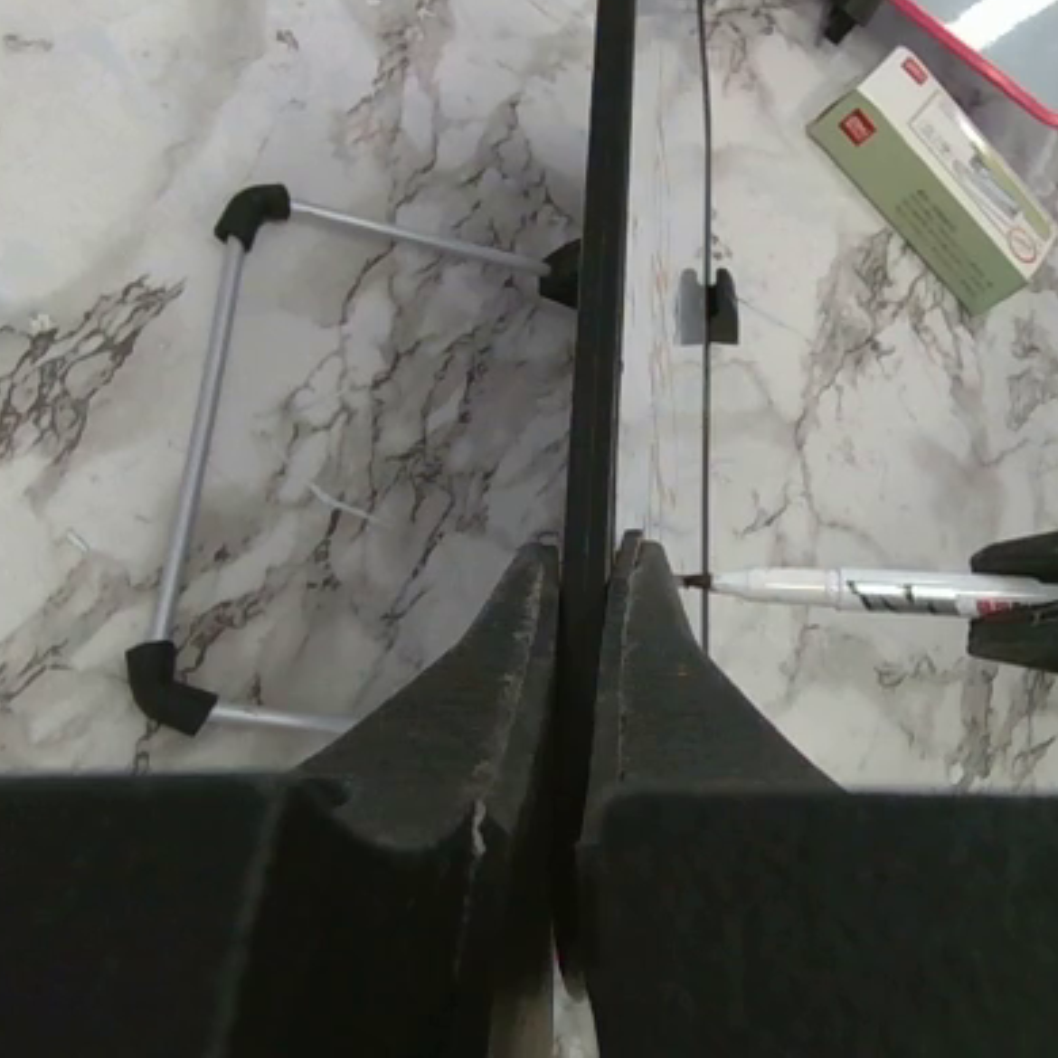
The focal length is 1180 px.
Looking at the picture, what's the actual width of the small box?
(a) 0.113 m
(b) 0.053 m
(b)
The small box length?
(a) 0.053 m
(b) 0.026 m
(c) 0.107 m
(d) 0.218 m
(c)
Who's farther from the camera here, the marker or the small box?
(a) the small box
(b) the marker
(a)
